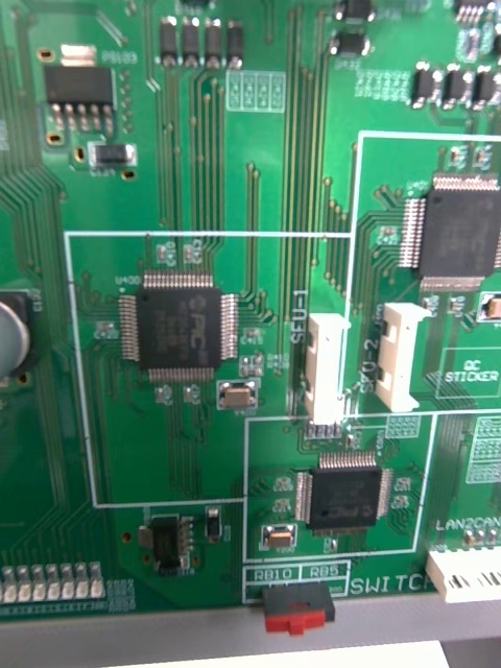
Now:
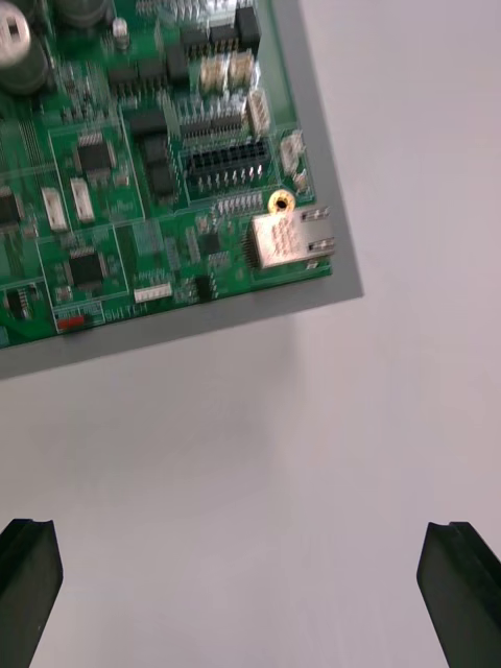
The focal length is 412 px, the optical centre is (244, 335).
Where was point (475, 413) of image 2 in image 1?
out of view
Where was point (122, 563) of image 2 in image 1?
hidden
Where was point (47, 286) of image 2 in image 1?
[246, 518]
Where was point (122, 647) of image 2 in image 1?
out of view
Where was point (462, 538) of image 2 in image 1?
on the gripper
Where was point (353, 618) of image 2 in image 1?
out of view
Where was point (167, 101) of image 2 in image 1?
out of view
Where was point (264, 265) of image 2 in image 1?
out of view
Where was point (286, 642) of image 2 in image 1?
out of view
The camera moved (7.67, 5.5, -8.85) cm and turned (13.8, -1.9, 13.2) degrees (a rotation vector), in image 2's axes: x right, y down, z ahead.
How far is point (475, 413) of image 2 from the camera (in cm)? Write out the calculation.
Match in image 1: out of view, so can't triangulate
Depth by eye: about 28.9 cm
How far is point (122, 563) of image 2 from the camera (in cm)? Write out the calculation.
Match in image 1: hidden, so can't triangulate
Depth by eye: about 27.7 cm
